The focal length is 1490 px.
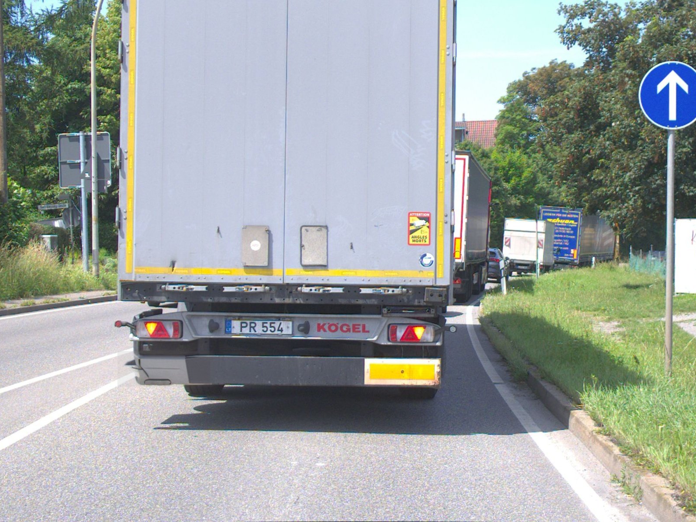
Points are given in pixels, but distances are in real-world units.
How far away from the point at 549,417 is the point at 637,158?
2585 centimetres

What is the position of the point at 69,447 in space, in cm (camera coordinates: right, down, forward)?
(-196, 131, 1055)

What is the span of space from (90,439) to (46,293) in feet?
72.9

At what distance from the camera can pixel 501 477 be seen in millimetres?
9457

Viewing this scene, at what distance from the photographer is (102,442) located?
10.8 m

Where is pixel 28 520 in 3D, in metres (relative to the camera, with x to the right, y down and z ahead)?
(-1.70, 1.37, 7.96)

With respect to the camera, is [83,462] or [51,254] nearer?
[83,462]

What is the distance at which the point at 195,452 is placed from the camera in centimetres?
1046

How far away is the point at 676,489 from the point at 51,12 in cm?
4034

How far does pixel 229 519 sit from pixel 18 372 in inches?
339

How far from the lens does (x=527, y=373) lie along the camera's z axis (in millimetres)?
16067

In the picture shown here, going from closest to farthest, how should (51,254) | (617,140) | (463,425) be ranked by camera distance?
(463,425), (51,254), (617,140)

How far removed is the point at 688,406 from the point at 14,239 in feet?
89.5

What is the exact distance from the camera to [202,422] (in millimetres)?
11903

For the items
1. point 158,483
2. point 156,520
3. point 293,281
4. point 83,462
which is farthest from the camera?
point 293,281

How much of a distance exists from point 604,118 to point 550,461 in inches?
1477

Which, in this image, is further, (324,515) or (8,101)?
(8,101)

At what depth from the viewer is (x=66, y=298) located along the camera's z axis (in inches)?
1192

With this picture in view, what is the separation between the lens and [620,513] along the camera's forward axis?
8.37 m

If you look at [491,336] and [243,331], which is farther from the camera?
[491,336]

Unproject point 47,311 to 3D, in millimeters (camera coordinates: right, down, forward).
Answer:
(-5603, 936, 27811)

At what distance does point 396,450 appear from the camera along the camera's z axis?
10.8 metres

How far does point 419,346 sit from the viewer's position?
1364cm
